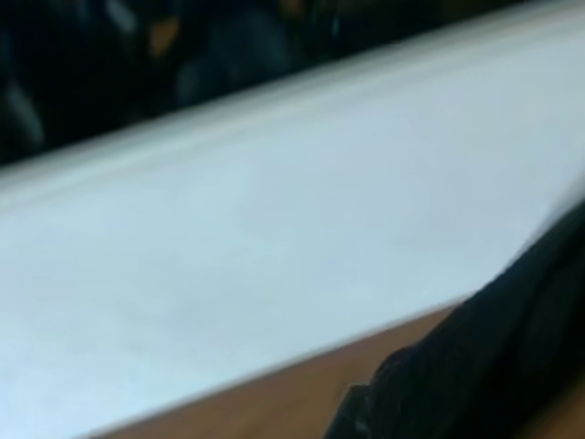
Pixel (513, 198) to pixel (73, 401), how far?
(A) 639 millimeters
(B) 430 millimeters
(A)

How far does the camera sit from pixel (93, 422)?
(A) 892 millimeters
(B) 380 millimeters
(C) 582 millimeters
(A)

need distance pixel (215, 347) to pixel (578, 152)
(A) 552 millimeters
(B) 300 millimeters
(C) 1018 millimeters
(A)

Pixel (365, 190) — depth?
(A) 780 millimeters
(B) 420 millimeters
(A)

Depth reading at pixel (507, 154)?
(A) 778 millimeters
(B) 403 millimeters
(A)

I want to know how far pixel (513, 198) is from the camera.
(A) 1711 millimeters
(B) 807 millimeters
(B)

